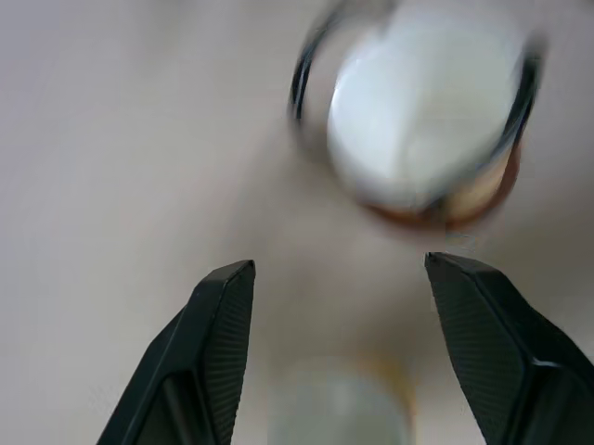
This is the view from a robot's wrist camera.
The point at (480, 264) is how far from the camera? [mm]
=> 81
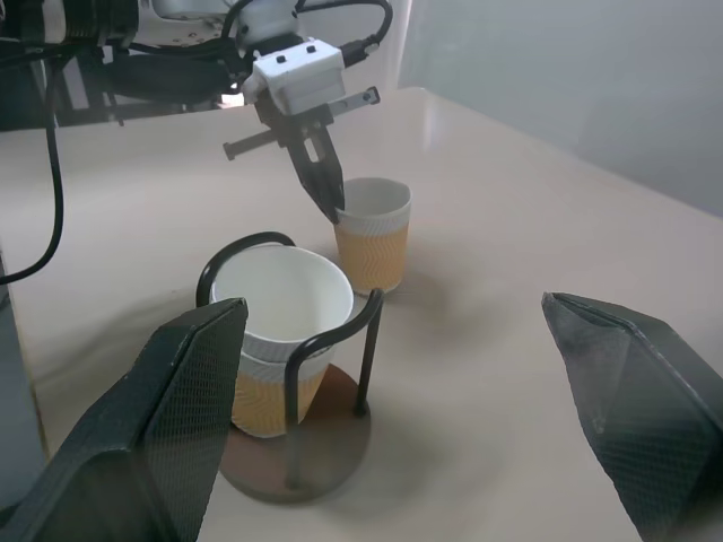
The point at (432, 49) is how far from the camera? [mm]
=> 922
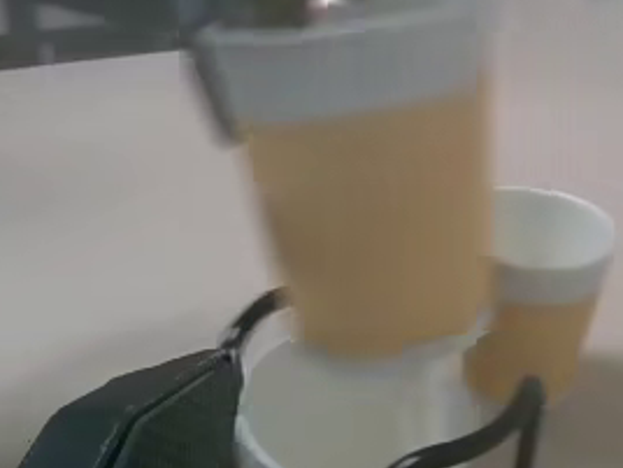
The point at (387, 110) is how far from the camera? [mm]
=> 222
